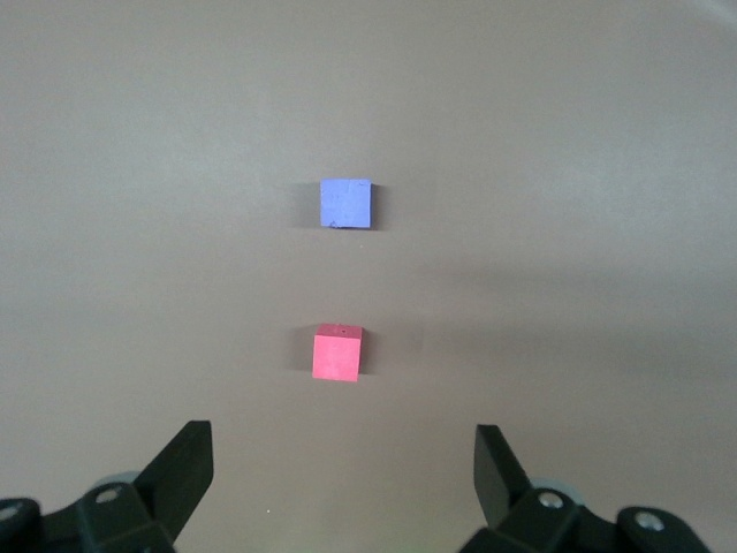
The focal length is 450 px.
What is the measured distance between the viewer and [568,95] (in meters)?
0.58

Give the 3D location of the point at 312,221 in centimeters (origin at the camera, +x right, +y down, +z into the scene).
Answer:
(-8.1, -8.2, 61.2)

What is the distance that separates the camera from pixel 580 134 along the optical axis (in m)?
0.59

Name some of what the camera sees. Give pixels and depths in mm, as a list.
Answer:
- pinkish-red block (337,350): 581 mm
- purple-blue block (347,206): 552 mm

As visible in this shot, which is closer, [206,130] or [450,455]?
[206,130]

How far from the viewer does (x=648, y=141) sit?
0.59m

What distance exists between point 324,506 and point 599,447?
1.388 ft

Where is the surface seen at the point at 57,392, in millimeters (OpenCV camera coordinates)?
(-465, 163, 652)

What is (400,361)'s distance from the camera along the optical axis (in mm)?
641

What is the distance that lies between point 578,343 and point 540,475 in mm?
209

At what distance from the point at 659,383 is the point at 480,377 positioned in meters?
0.26

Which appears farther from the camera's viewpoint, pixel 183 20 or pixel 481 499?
pixel 183 20

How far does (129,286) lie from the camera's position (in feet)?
2.06

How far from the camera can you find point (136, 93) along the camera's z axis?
1.929 feet

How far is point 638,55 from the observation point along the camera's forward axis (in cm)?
57.6

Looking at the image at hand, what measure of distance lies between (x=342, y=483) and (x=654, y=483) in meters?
0.47

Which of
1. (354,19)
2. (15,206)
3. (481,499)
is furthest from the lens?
(15,206)

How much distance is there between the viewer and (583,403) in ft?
2.13
